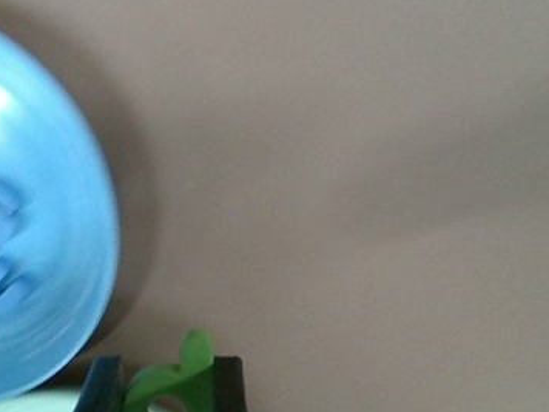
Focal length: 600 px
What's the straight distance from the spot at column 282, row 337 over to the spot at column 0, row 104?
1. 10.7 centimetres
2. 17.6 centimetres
2
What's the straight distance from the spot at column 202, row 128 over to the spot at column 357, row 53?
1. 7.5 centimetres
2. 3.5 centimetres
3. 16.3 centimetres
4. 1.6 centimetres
1
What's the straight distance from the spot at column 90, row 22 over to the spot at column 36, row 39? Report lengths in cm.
2.7 centimetres
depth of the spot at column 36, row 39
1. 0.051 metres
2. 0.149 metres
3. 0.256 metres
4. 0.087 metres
3
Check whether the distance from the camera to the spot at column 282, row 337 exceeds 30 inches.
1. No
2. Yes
1
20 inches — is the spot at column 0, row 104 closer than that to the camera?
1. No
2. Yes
2
